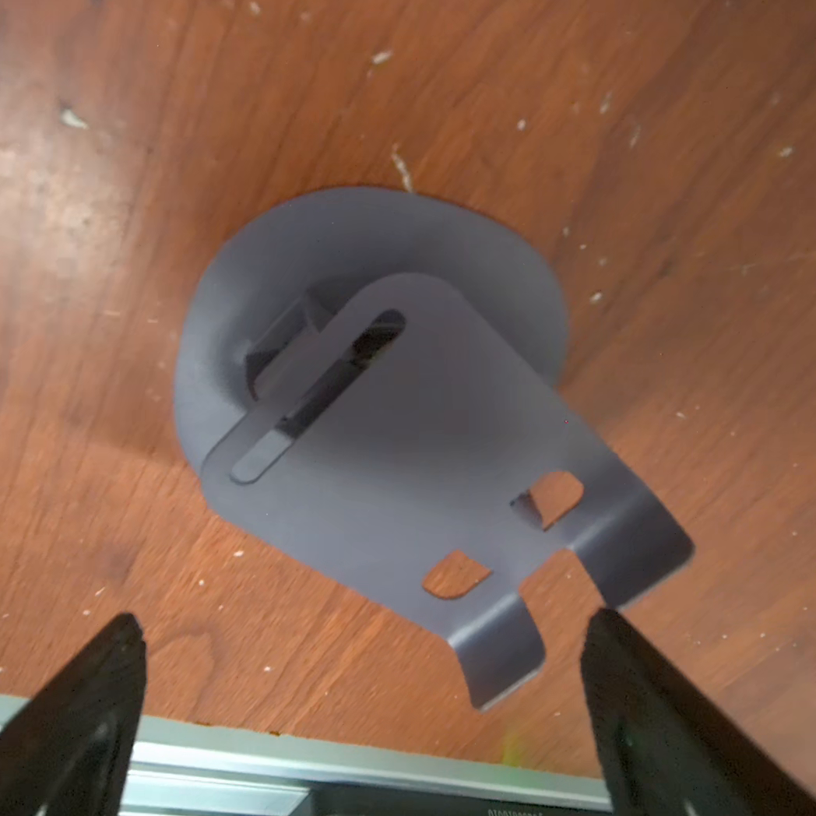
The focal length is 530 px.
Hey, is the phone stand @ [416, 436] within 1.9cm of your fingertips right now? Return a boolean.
false
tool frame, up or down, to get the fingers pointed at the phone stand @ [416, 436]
up
